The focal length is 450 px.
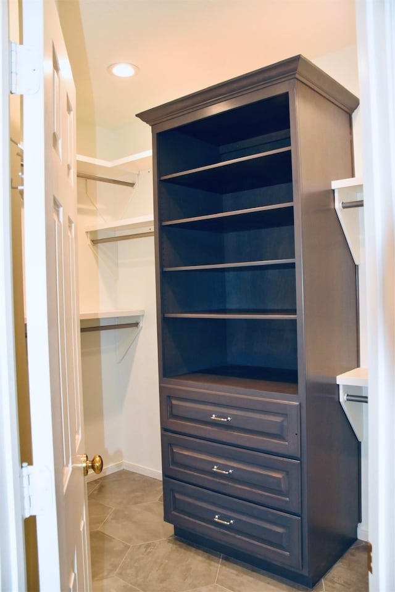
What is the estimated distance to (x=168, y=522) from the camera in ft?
7.88

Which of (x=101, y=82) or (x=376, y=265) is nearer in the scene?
(x=376, y=265)

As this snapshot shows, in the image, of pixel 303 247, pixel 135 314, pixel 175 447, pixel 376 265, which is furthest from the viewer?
pixel 135 314

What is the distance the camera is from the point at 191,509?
2289 mm

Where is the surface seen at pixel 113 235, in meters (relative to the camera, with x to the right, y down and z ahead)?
(-0.63, -0.45, 3.37)

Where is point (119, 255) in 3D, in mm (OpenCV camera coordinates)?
(-598, -310, 3471)

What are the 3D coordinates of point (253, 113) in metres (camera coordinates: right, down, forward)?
(0.27, -0.87, 2.17)

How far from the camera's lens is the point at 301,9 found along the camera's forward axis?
6.30ft

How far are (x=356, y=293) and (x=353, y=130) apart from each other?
2.74 feet

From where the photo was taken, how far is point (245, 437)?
6.75ft

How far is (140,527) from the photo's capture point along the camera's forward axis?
2.56 metres

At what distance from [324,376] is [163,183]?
50.7 inches

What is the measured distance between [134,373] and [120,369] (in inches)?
5.8

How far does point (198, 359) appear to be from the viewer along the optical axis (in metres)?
2.59

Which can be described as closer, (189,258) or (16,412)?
(16,412)

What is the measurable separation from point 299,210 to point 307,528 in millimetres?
1316

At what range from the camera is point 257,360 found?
2.61 m

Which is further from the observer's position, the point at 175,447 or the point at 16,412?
the point at 175,447

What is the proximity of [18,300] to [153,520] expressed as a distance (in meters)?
2.10

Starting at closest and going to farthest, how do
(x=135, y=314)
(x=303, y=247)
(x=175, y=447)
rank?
1. (x=303, y=247)
2. (x=175, y=447)
3. (x=135, y=314)

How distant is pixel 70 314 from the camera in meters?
1.22

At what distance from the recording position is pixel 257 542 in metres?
2.03

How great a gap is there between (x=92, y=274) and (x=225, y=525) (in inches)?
76.1
